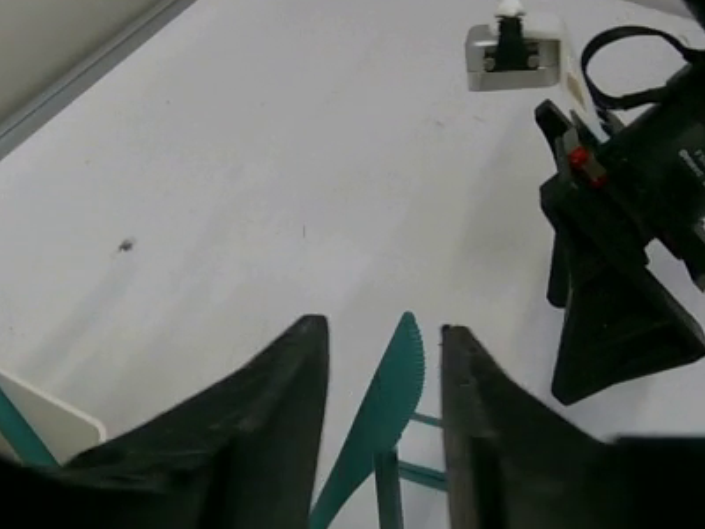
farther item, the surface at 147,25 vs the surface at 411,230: the surface at 147,25
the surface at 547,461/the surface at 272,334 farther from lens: the surface at 272,334
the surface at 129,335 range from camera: 473 millimeters
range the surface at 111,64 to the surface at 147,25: 67 millimeters
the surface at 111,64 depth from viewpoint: 668 millimeters
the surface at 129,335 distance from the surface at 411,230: 214 millimeters
